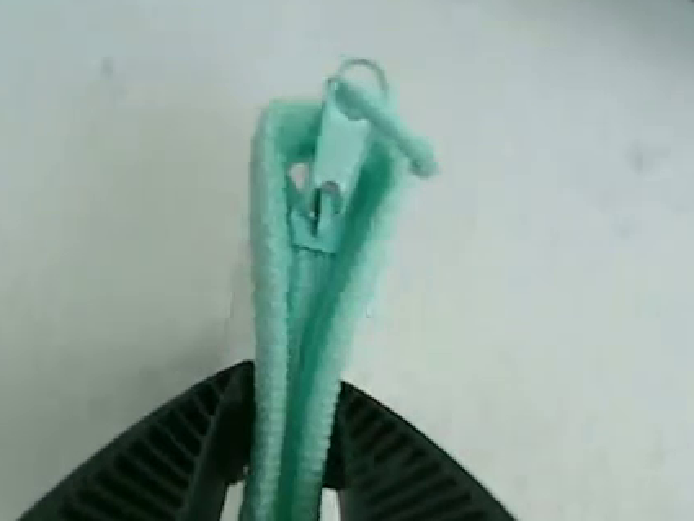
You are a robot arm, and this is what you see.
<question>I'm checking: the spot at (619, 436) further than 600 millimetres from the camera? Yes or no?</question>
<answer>No.</answer>
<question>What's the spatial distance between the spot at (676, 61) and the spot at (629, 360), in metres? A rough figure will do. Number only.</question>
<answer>0.16</answer>
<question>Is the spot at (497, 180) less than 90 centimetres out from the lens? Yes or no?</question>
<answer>Yes.</answer>
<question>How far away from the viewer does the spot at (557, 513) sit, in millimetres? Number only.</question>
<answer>319</answer>
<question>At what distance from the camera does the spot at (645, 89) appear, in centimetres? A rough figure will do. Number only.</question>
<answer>39</answer>
